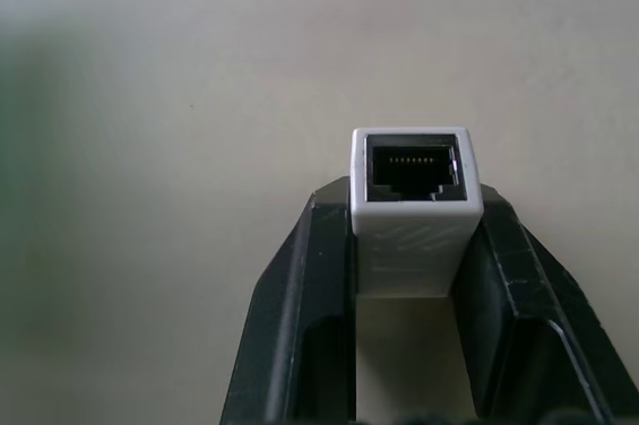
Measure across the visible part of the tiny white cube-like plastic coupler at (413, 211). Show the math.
Actual size ≈ 2.1 cm
Edges: (351, 211), (482, 211)
Size in pixels = 482 − 351 = 131 px
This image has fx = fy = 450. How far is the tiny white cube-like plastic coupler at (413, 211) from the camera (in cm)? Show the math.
Depth = focal length × actual size / size in pixels = 450 × 2.1 / 131 = 7.2 cm
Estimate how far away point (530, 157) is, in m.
0.11
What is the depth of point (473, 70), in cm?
12.7
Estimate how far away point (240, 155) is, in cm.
11.6
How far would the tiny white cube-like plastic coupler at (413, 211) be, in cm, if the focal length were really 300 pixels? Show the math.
Depth = focal length × actual size / size in pixels = 300 × 2.1 / 131 = 4.8 cm
